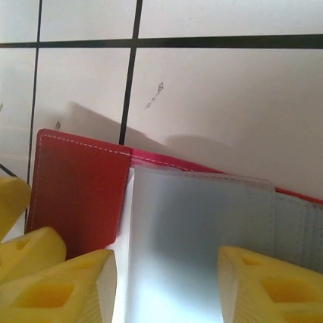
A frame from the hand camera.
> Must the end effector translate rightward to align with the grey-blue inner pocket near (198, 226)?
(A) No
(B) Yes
(B) Yes
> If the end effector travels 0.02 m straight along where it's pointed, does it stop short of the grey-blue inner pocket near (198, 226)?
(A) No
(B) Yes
(A) No
